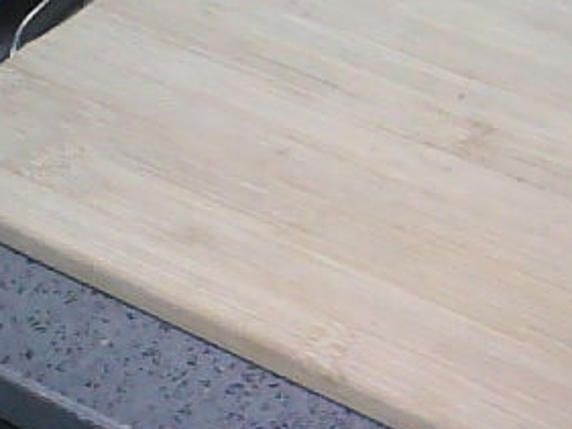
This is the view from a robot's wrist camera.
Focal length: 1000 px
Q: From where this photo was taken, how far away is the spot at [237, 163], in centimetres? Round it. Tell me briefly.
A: Measured from the camera, the spot at [237, 163] is 38 cm away.
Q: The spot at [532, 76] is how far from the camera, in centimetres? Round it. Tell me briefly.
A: The spot at [532, 76] has a depth from the camera of 41 cm.
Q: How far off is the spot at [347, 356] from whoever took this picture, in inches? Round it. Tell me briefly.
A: The depth of the spot at [347, 356] is 13 in.
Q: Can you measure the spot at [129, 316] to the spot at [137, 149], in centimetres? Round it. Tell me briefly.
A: The distance of the spot at [129, 316] from the spot at [137, 149] is about 7 cm.
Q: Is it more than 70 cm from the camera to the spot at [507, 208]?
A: No
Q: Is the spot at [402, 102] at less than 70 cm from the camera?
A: Yes
